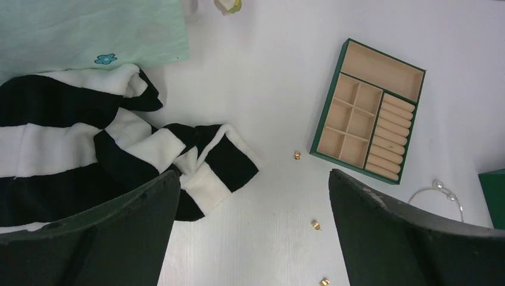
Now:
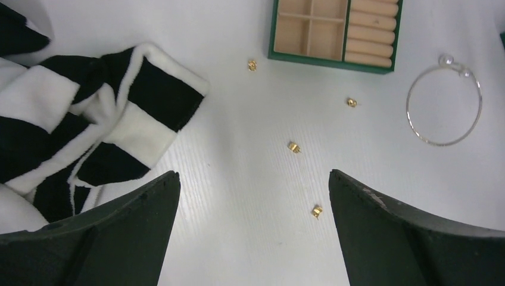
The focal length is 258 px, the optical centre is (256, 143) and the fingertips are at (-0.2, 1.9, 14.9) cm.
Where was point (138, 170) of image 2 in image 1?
[195, 214]
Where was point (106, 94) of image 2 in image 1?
[193, 154]
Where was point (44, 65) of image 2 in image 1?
[169, 128]
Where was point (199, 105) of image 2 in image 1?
[253, 176]
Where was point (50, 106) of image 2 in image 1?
[166, 157]
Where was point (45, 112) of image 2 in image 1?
[162, 161]
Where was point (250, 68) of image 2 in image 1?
[295, 157]
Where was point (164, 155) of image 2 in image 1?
[217, 207]
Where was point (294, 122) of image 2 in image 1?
[319, 205]
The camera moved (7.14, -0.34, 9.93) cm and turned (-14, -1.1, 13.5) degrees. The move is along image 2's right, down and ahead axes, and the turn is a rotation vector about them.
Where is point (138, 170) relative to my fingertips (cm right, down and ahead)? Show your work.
In image 1: (195, 214)
Lens distortion: small
With the camera's turn undone = (195, 214) rotated by (14, 1.1, -13.5) degrees = (213, 161)
Parallax in x = 213 - 138 = 75 px
Pixels from centre = 213 - 256 = -43 px
Depth = (focal length * move right - pixels from centre * move ahead) / parallax = (258 * 7.14 - (-43) * 9.93) / 75 = (1842.12 - (-426.99)) / 75 = 2269.11 / 75 = 30.3 cm
Right of the camera = (x - centre x) * depth / focal length = (138 - 256) * 30.3 / 258 = -13.9 cm
Down from the camera = (y - centre y) * depth / focal length = (170 - 143) * 30.3 / 258 = 3.2 cm
Offset = (right, down, depth) - fingertips = (-13.9, 3.2, 30.3) - (-0.2, 1.9, 14.9) = (-13.7, 1.3, 15.4) cm
Between the fingers? no
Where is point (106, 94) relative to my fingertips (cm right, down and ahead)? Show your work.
In image 1: (193, 154)
Lens distortion: small
With the camera's turn undone = (193, 154) rotated by (14, 1.1, -13.5) degrees = (194, 105)
Parallax in x = 194 - 106 = 88 px
Pixels from centre = 194 - 256 = -62 px
Depth = (focal length * move right - pixels from centre * move ahead) / parallax = (258 * 7.14 - (-62) * 9.93) / 88 = (1842.12 - (-615.66)) / 88 = 2457.78 / 88 = 27.9 cm
Right of the camera = (x - centre x) * depth / focal length = (106 - 256) * 27.9 / 258 = -16.2 cm
Down from the camera = (y - centre y) * depth / focal length = (94 - 143) * 27.9 / 258 = -5.3 cm
Offset = (right, down, depth) - fingertips = (-16.2, -5.3, 27.9) - (-0.2, 1.9, 14.9) = (-16.0, -7.2, 13.0) cm
Between the fingers? no
